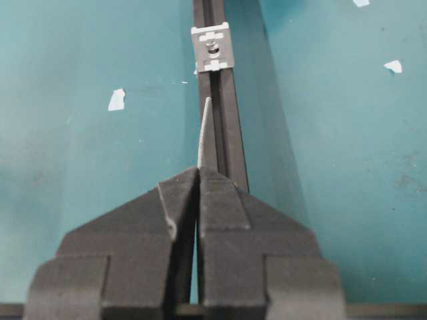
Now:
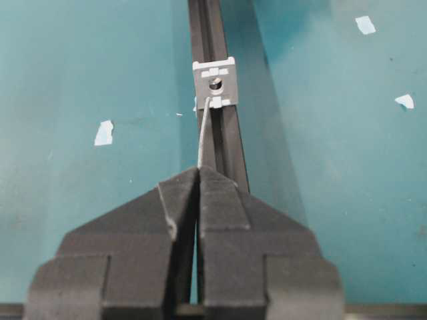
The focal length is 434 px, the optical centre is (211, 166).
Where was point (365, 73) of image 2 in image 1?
[358, 42]
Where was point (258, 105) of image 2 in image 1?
[257, 72]
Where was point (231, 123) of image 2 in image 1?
[228, 84]
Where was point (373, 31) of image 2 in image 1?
[368, 3]
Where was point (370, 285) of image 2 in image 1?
[352, 226]
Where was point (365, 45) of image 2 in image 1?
[359, 16]
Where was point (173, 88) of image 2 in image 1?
[179, 59]
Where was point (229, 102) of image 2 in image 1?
[226, 65]
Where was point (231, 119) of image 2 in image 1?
[228, 80]
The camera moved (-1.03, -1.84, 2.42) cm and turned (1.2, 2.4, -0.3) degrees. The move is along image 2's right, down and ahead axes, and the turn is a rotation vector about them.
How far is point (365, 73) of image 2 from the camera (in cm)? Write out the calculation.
Match in image 1: (358, 42)
Lens distortion: small
Without the rotation = (358, 42) rotated by (-1.2, -2.4, 0.3) degrees = (338, 54)
Parallax in x = 338 - 365 = -27 px
Pixels from centre = 338 - 211 = 127 px
Depth = (focal length * move right - pixels from centre * move ahead) / parallax = (434 * (-1.03) - 127 * 2.42) / (-27) = (-447.02 - 307.34) / (-27) = -754.36 / (-27) = 27.9 cm
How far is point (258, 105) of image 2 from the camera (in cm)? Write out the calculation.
Match in image 1: (257, 72)
Lens distortion: small
Without the rotation = (257, 72) rotated by (-1.2, -2.4, 0.3) degrees = (239, 82)
Parallax in y = 82 - 105 = -23 px
Pixels from centre = 82 - 166 = -84 px
Depth = (focal length * move down - pixels from centre * move ahead) / parallax = (434 * (-1.84) - (-84) * 2.42) / (-23) = (-798.56 - (-203.28)) / (-23) = -595.28 / (-23) = 25.9 cm
